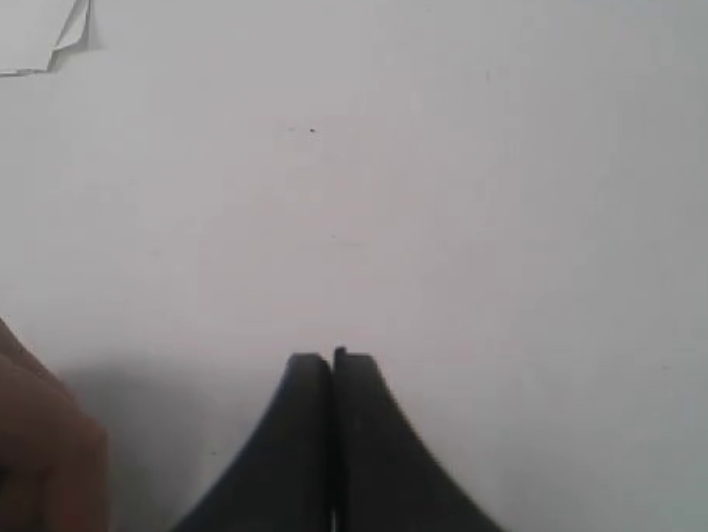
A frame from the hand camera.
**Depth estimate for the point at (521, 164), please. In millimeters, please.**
326 mm

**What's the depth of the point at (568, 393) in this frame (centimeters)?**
25.6 cm

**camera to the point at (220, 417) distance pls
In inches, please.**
10.3 in

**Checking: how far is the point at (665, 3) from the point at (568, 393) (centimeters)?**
23.7 cm

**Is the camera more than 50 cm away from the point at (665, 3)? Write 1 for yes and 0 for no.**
0

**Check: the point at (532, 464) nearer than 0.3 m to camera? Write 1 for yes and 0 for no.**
1

